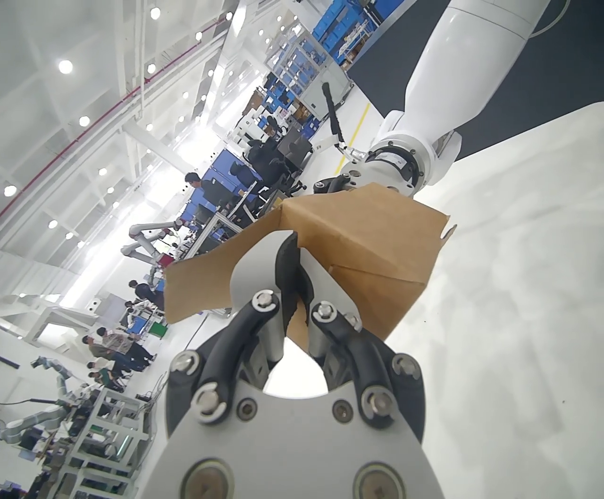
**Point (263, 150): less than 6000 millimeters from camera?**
yes

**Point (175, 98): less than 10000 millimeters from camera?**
yes

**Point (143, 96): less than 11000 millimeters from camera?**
yes

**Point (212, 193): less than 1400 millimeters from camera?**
no

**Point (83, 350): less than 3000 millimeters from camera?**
no

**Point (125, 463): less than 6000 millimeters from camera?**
yes

